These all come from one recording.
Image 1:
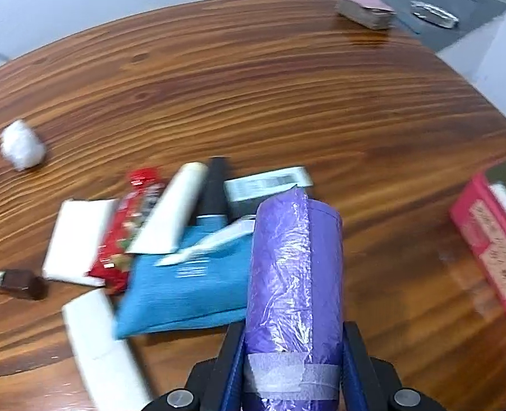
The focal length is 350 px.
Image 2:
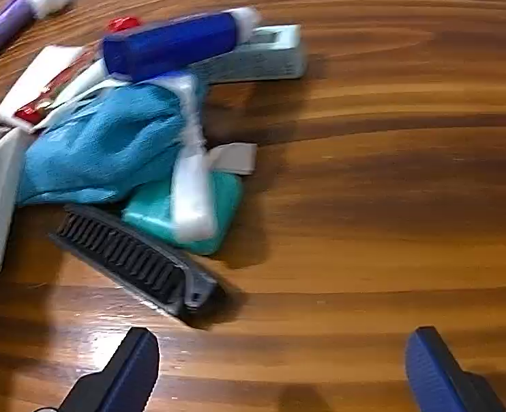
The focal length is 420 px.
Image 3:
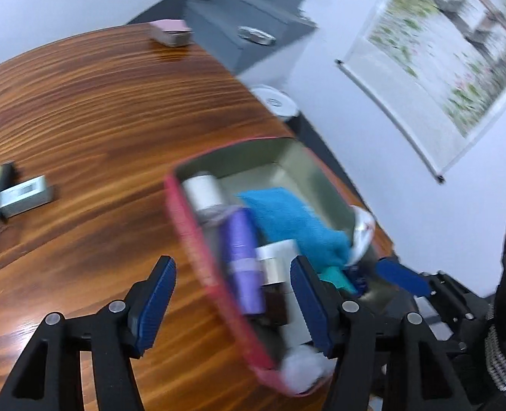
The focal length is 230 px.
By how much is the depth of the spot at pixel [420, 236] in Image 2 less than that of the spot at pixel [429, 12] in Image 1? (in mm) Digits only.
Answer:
859
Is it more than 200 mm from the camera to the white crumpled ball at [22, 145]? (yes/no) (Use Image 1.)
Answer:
Yes
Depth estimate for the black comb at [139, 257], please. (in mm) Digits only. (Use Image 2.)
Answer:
185
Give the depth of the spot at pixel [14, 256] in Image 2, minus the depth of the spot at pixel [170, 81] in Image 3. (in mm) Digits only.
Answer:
-138
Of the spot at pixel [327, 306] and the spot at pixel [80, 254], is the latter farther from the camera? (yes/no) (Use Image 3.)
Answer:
Yes
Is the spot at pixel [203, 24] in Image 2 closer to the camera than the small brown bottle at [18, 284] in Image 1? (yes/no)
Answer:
Yes
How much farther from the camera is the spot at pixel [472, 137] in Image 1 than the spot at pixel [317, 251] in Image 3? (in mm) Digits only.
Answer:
157
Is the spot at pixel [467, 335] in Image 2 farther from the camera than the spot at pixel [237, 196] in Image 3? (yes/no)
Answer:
No
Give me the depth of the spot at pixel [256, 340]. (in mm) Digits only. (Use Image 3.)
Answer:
158
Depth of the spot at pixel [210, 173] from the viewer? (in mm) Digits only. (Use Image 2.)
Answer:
186
